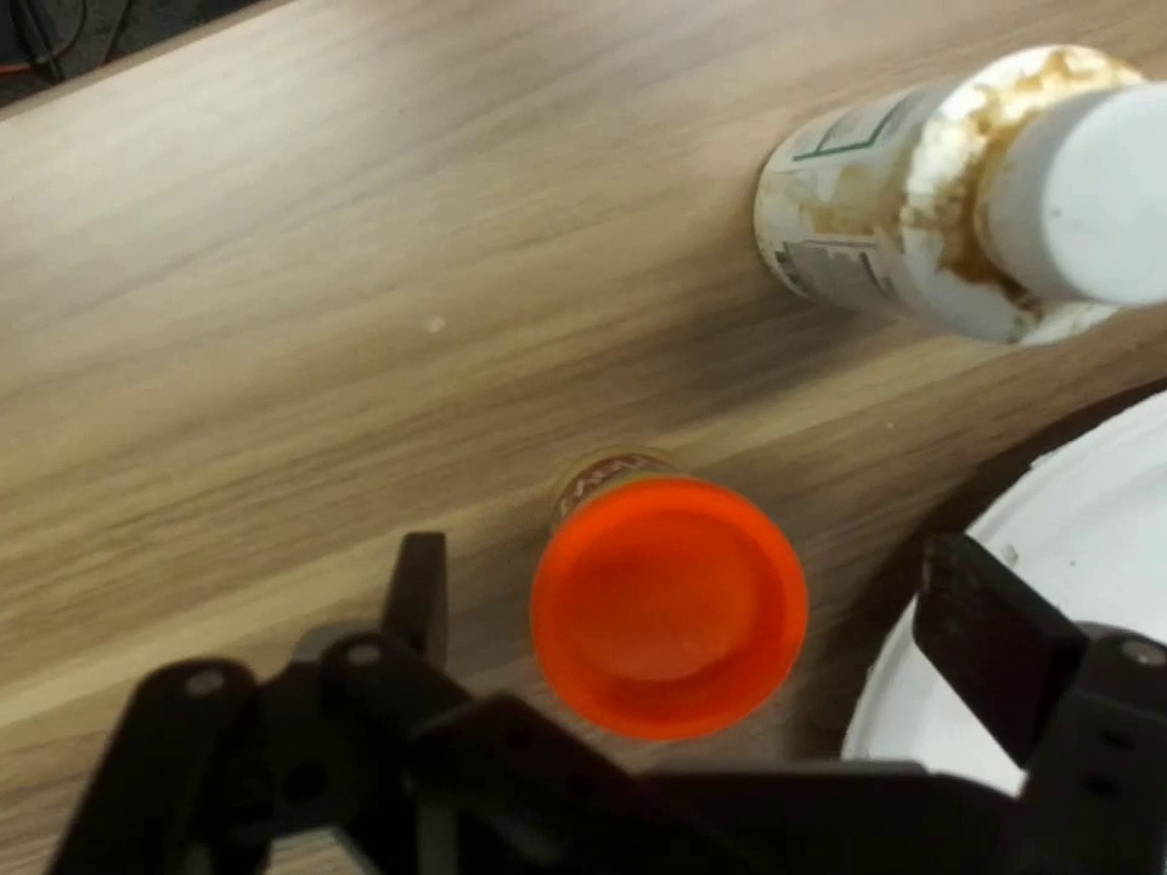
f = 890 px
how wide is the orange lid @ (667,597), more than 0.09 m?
no
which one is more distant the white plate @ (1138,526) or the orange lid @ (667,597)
the white plate
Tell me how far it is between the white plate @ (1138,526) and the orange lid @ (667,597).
5.4 in
